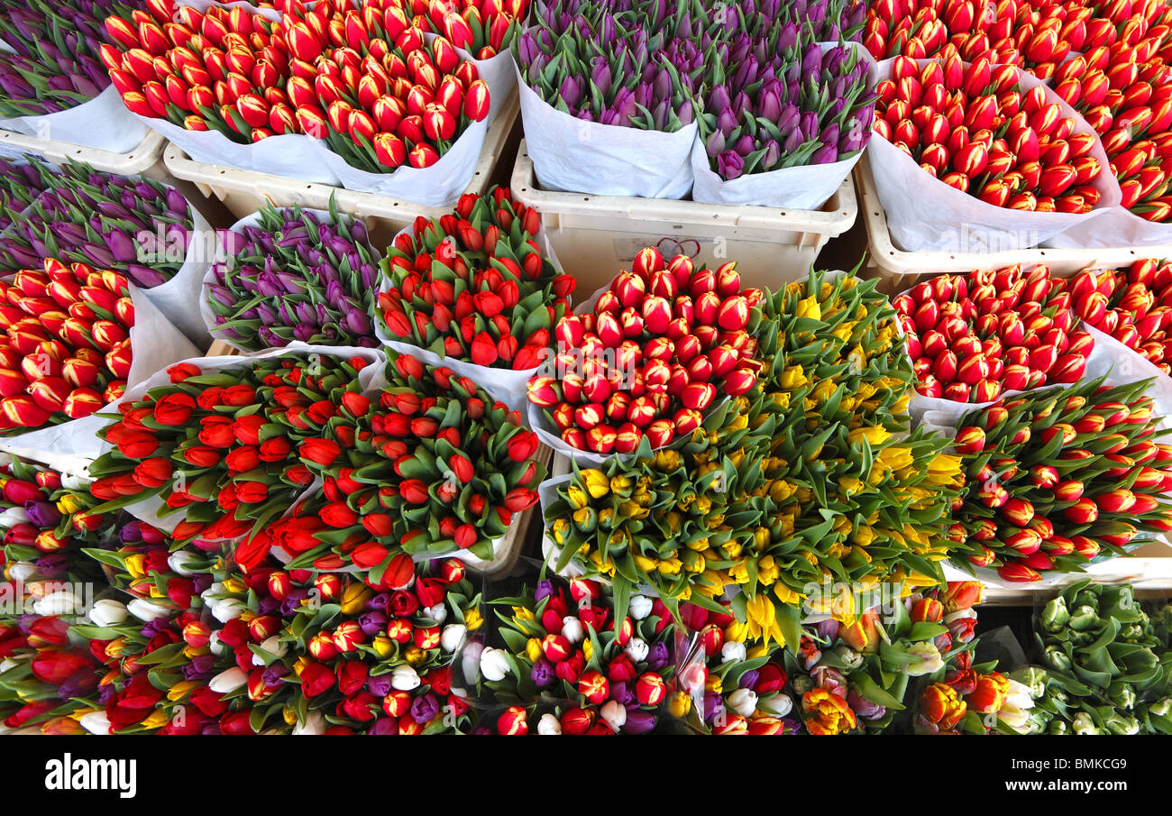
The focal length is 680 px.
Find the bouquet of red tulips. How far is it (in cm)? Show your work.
Position in the image: (410, 475)
Edge pixels: (237, 554), (530, 430)
Size in the image = sqrt((530 - 237)**2 + (554 - 430)**2) = 318 px
Physical size ~ 32.0 cm
Distance = focal length * physical size / size in the image = 680 * 32.0 / 318 = 68.4 cm
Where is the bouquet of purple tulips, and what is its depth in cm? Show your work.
Position in the image: (785, 105)
Edge pixels: (699, 121), (870, 88)
Size in the image = sqrt((870 - 699)**2 + (121 - 88)**2) = 174 px
Physical size ~ 19.9 cm
Distance = focal length * physical size / size in the image = 680 * 19.9 / 174 = 77.8 cm
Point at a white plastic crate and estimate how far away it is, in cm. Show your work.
Position in the image: (317, 196)
Edge pixels: (174, 175), (490, 175)
Size in the image = 490 - 174 = 316 px
Physical size ~ 41.2 cm
Distance = focal length * physical size / size in the image = 680 * 41.2 / 316 = 88.7 cm
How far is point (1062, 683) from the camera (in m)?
0.77
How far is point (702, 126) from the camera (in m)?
0.77
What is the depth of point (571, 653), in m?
0.69
